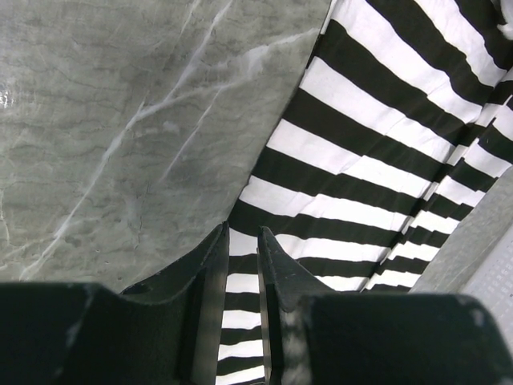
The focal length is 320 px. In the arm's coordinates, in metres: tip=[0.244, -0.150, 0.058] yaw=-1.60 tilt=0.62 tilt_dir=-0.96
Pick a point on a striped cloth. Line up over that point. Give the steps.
Striped cloth: pixel (390, 140)
Spot straight below the gripper: (205, 188)
Offset right in the picture ≈ 0.147 m
Offset up in the picture ≈ 0.007 m
Picture right, in the arm's axes = (cos(yaw), sin(yaw)) = (cos(-1.60), sin(-1.60)) = (-0.029, -1.000)
Picture up, in the arm's axes = (-sin(yaw), cos(yaw)) = (1.000, -0.029)
Move = offset right × picture right + offset up × picture up = 0.147 × (-0.029, -1.000) + 0.007 × (1.000, -0.029) = (0.003, -0.147) m
Goal = tip + move = (0.244, -0.150) + (0.003, -0.147) = (0.247, -0.297) m
Length of the move = √(0.003² + (-0.147)²) = 0.147 m
Lined up to begin with (within 0.02 m)? 0.147 ≥ 0.02, so no
